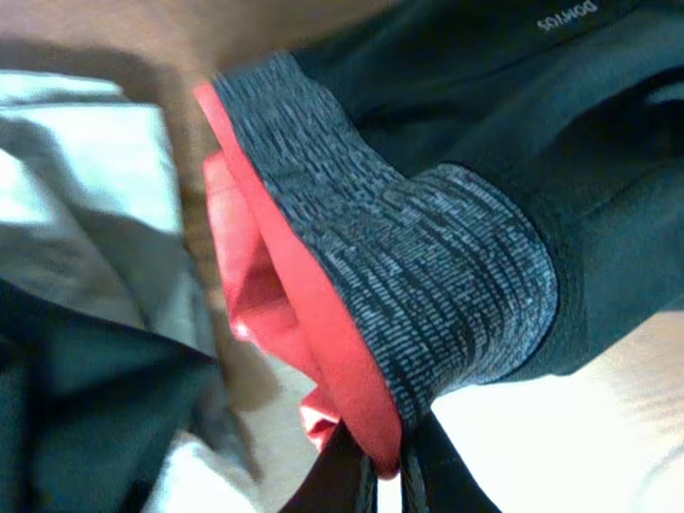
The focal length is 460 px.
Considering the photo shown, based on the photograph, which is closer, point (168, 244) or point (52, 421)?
point (52, 421)

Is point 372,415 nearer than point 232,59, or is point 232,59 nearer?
point 372,415

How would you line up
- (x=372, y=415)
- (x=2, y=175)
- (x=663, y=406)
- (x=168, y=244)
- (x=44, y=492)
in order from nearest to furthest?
(x=372, y=415)
(x=44, y=492)
(x=2, y=175)
(x=168, y=244)
(x=663, y=406)

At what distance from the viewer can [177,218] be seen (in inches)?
9.32

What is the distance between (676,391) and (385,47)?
277 millimetres

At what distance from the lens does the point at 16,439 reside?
0.16 metres

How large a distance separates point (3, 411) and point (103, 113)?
129mm

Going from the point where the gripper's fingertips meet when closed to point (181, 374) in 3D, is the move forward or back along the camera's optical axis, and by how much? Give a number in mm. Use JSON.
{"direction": "forward", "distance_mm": 91}

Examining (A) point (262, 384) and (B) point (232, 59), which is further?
(A) point (262, 384)

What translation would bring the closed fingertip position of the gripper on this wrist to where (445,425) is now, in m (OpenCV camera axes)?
(0.056, 0.073, 0.191)

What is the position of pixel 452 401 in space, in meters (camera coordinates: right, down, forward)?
(0.069, 0.090, 0.283)

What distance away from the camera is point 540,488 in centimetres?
29.1

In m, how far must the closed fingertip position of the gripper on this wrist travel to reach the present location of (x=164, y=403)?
0.12

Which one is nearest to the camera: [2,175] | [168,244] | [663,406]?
[2,175]

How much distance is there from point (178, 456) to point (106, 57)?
206 millimetres

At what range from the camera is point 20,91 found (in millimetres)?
227

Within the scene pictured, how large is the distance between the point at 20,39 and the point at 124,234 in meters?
0.12

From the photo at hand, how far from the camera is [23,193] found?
201mm

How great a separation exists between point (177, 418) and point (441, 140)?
0.548 feet

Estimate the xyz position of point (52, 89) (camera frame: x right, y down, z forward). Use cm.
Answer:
(-13.3, -7.7, 22.7)

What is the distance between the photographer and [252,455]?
29.4 cm

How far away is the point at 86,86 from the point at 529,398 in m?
0.30

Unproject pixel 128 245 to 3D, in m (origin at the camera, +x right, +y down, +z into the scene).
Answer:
(-0.102, -0.005, 0.234)

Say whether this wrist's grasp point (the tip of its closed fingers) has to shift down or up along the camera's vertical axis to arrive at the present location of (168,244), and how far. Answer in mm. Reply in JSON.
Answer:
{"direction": "up", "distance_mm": 40}

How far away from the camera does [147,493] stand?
0.20 meters

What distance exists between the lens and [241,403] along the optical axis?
0.946 ft

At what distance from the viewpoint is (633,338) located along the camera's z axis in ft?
0.89
